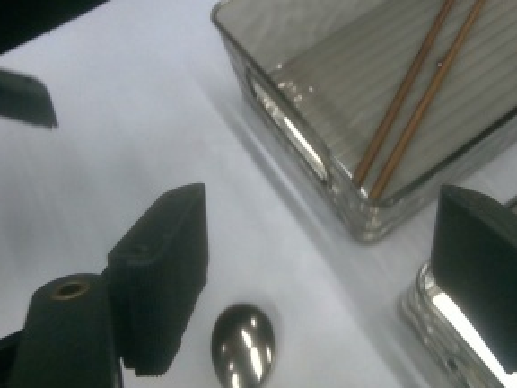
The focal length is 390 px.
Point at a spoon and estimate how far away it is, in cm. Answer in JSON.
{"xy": [245, 335], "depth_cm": 21.4}
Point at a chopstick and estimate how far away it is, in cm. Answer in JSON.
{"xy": [413, 124], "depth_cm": 26.0}
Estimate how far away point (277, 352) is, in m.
0.221
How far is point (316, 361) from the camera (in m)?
0.217
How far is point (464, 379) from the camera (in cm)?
17.8
